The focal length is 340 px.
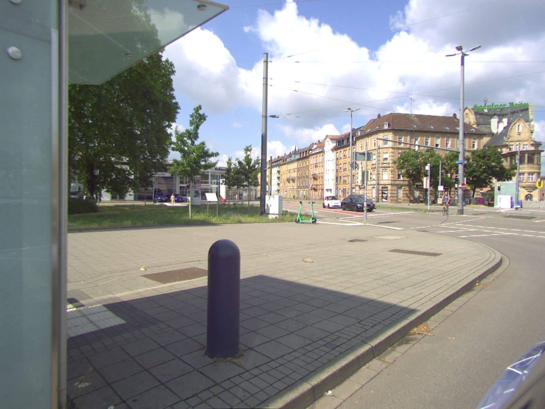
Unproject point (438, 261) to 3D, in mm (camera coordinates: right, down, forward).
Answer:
(3675, 1235, 7884)

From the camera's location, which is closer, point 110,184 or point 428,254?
point 428,254

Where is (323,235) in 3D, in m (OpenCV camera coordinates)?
(1.93, 1.14, 13.32)

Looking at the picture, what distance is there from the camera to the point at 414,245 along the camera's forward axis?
10965mm

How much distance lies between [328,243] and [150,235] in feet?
19.3

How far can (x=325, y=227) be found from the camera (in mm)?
16524

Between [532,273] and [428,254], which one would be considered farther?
[428,254]

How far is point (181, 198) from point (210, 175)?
1205 cm

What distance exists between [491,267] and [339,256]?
311 centimetres

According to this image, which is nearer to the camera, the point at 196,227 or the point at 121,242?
the point at 121,242

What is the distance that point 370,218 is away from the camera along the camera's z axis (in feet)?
84.5

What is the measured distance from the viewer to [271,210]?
21.0 meters

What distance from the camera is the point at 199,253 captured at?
8.56m

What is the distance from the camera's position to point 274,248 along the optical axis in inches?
389

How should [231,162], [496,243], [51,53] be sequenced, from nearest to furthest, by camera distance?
[51,53], [496,243], [231,162]

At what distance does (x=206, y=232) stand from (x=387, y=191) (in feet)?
225

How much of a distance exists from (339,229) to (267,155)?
8132 millimetres

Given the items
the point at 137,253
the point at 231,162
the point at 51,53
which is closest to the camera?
the point at 51,53

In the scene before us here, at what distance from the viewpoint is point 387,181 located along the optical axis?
7478 centimetres

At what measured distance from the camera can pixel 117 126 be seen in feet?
88.1

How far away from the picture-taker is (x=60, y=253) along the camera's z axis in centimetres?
760

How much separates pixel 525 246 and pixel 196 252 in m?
10.6

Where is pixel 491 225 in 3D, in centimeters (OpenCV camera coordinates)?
(1212, 112, 1990)
